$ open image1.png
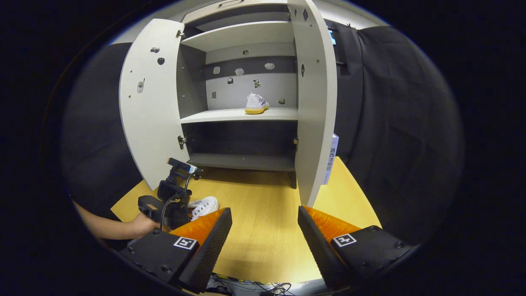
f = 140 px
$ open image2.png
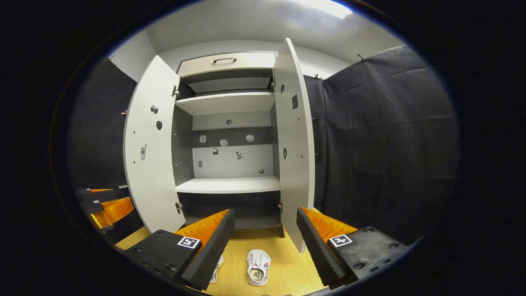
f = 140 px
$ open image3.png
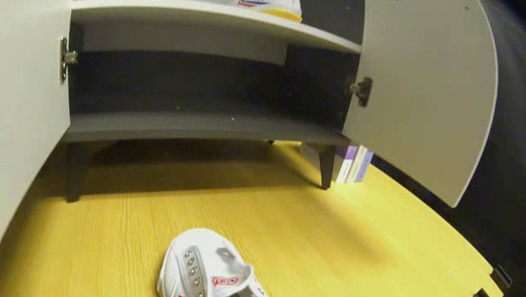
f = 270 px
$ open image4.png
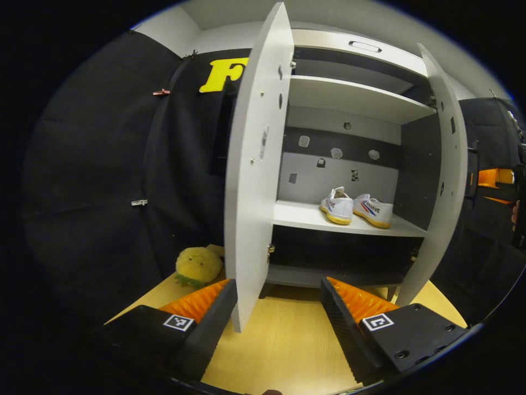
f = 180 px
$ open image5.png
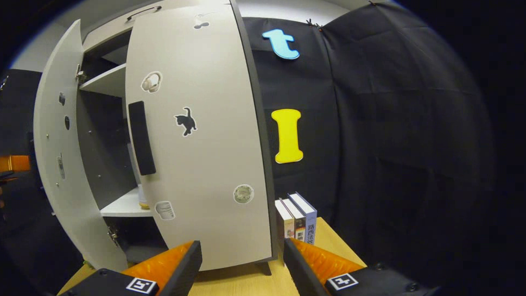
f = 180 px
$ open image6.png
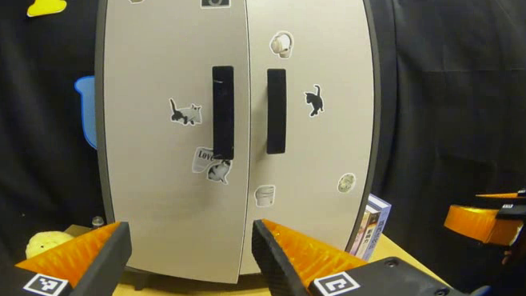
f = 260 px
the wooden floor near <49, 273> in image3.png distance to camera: 179 mm
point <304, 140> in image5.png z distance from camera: 929 mm
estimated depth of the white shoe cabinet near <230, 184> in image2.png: 590 mm
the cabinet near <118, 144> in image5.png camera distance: 494 mm
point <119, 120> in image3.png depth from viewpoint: 321 mm
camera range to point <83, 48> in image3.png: 448 mm
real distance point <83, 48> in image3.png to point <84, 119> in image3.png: 283 mm
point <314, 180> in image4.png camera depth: 666 mm
